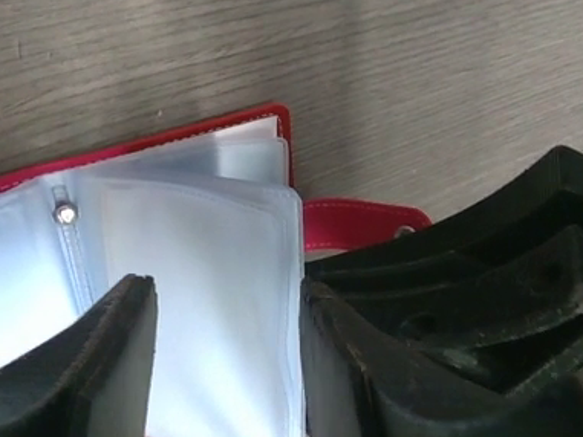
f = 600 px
- Of the spot at pixel [553, 11] and the spot at pixel [214, 64], which is a longer way from the camera? Return JSON.
- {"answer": "spot at pixel [553, 11]"}
- Is the camera closer to the spot at pixel [493, 246] than to the spot at pixel [536, 341]? Return JSON.
- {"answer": false}
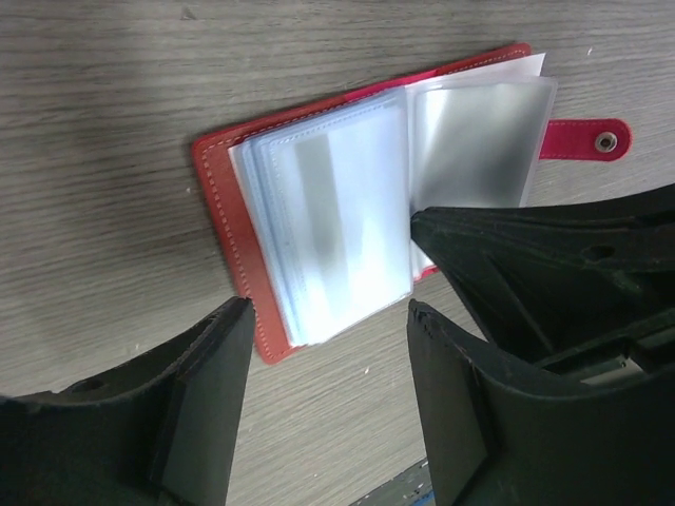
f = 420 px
- Of the spot at pixel [391, 388] and the spot at pixel [512, 135], which is a longer way from the camera? Return JSON.
- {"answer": "spot at pixel [391, 388]"}
- Is the camera closer to the spot at pixel [259, 478] than to the spot at pixel [79, 324]? Return JSON.
- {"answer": false}
